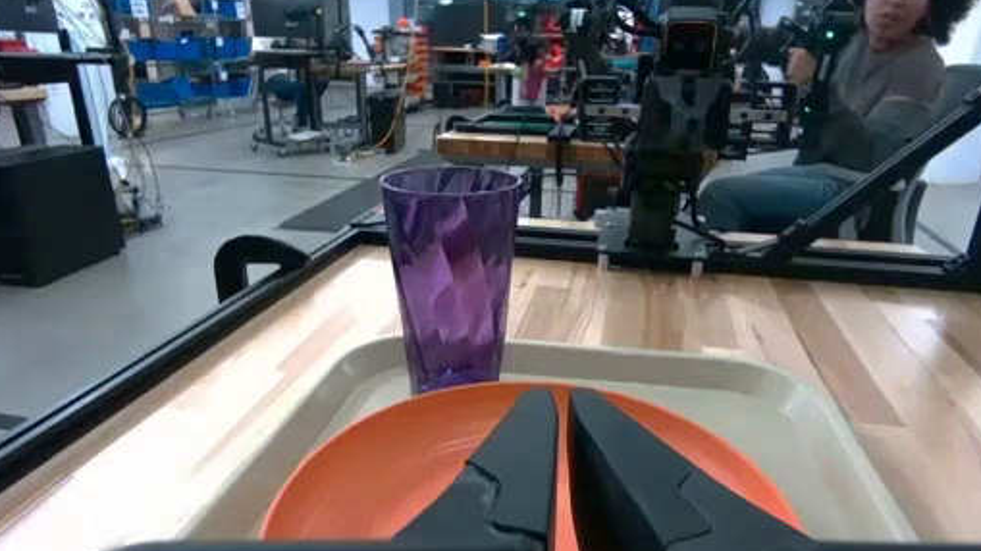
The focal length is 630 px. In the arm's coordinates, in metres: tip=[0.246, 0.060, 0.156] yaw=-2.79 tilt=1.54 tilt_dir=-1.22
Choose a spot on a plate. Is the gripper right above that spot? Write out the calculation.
Plate: at (380, 480)
Going straight down, the gripper lands: below the image
Offset right in the image: about -0.083 m
Offset up in the image: about 0.178 m
Image right, in the arm's axes = (cos(yaw), sin(yaw)) = (cos(-2.79), sin(-2.79)) = (-0.939, -0.344)
Image up, in the arm's axes = (-sin(yaw), cos(yaw)) = (0.344, -0.939)
Move = offset right * image right + offset up * image up = -0.083 * (-0.939, -0.344) + 0.178 * (0.344, -0.939) = (0.139, -0.139) m
Target = tip + move = (0.246, 0.060) + (0.139, -0.139) = (0.385, -0.079) m
Distance to move = sqrt(0.139^2 + (-0.139)^2) = 0.197 m
Lined up (within 0.02 m)? 0.197 >= 0.02, so no
